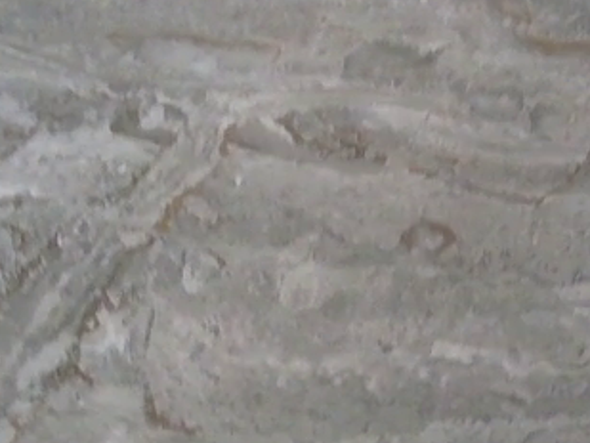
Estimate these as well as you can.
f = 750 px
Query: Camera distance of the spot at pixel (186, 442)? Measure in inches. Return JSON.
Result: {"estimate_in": 6.9}
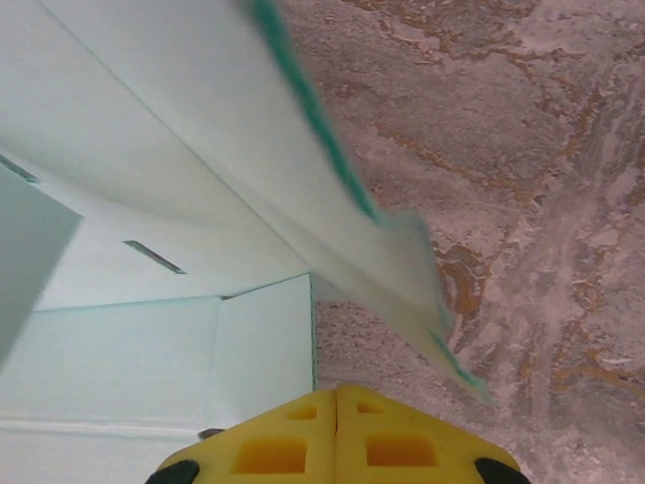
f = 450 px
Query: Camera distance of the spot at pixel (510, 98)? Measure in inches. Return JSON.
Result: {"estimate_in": 7.5}
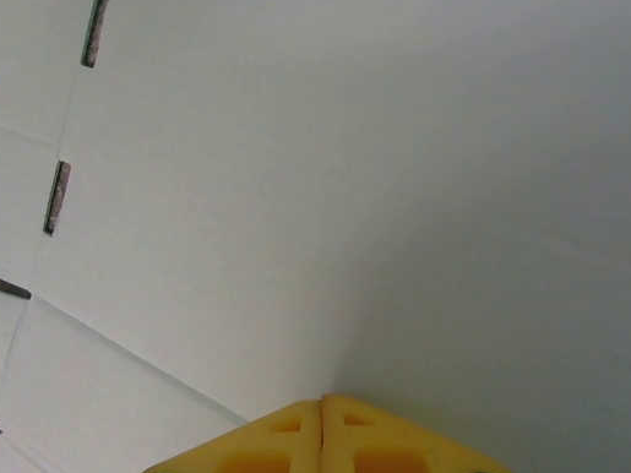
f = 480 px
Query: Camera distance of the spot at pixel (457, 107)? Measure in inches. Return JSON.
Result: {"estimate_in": 3.4}
